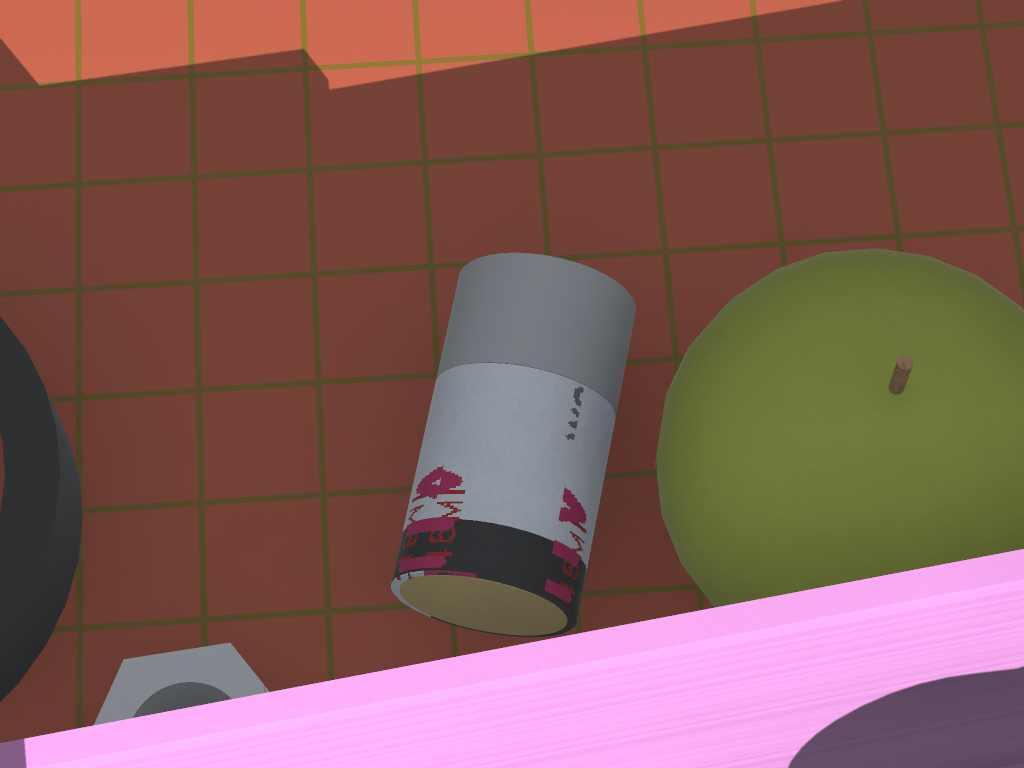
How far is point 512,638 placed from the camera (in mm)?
451

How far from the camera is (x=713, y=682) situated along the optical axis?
346 millimetres

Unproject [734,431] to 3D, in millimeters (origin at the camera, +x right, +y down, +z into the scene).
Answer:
(36, 8, 403)

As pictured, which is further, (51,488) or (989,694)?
(51,488)

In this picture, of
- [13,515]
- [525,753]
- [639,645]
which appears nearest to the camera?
[639,645]

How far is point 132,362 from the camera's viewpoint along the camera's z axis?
18.57 inches

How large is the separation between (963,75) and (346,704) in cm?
22.8

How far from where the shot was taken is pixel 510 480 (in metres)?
0.427

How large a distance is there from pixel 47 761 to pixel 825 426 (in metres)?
0.139

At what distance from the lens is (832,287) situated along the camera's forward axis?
1.342 feet

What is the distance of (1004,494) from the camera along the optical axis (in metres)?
0.396

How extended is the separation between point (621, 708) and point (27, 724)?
0.459ft

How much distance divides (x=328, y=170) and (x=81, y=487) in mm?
79

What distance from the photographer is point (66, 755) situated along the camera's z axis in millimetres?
320

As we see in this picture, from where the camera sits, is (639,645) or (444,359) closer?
(639,645)

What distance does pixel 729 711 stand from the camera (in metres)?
0.363

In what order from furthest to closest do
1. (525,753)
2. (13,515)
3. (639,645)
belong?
(13,515), (525,753), (639,645)

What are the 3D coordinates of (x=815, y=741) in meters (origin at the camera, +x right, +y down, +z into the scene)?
(0.047, 0.056, 0.392)

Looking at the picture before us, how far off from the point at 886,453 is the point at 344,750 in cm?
10.4

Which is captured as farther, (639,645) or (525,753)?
(525,753)

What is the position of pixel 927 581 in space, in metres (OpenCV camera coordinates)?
(0.054, 0.026, 0.329)

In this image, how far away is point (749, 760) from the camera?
39.5 cm

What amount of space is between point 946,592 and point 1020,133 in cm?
18.3
